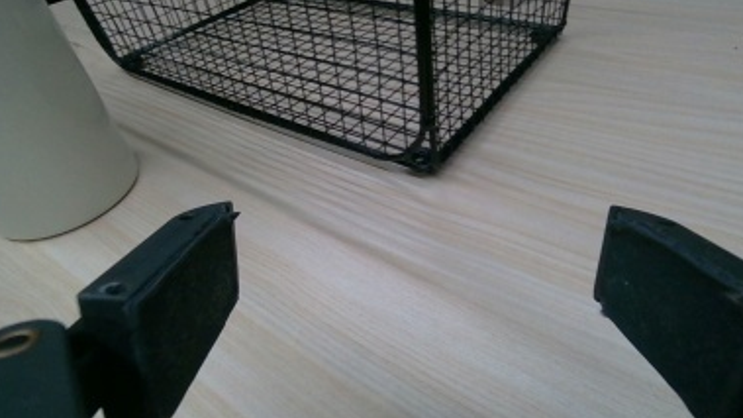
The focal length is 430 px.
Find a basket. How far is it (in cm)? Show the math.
Location: (351, 52)
Opposite edges: (120, 64), (530, 64)
Span in pixels = 530 - 120 = 410 px
Actual span: about 33.4 cm
Distance from the camera = focal length * actual span / span in pixels = 430 * 33.4 / 410 = 35.0 cm
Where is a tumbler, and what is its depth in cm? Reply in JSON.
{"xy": [26, 110], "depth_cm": 18.5}
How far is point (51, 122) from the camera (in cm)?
19.4
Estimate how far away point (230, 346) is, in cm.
16.2
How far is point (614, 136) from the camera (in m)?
0.23
